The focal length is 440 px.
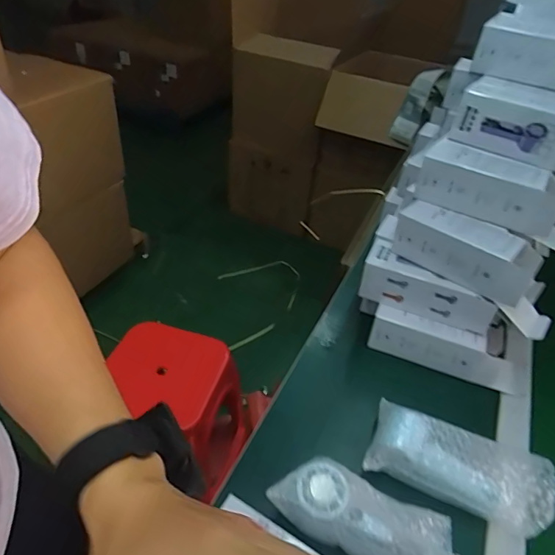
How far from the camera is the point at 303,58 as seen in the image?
1.788m

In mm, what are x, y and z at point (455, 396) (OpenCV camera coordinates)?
(278, 186, 688)

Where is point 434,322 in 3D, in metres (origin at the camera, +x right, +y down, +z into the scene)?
(0.239, 0.069, 0.669)

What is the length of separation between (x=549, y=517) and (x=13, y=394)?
53.2 centimetres

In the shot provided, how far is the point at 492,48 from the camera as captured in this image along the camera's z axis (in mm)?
697

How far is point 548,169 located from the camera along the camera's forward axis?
608 mm

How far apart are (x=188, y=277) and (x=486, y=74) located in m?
1.468

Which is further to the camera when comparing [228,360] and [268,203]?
[268,203]

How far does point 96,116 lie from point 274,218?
3.440 feet

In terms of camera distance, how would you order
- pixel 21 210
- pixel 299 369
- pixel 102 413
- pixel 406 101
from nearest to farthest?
pixel 21 210, pixel 102 413, pixel 299 369, pixel 406 101

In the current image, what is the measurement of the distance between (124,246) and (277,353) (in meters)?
0.792

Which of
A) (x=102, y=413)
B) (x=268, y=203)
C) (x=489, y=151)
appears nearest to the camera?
(x=102, y=413)

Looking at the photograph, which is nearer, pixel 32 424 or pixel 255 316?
pixel 32 424

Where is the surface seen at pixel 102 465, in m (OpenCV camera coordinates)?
(-0.100, 0.108, 0.252)

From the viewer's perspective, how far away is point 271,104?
1838 millimetres

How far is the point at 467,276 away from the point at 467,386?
18.2 cm

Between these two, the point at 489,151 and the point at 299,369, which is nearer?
the point at 489,151

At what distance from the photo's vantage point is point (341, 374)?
764 mm

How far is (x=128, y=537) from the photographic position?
220mm

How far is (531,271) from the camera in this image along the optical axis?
0.576 m

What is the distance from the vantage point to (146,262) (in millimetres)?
1952

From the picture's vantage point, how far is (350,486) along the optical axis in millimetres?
477

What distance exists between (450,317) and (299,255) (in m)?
1.848
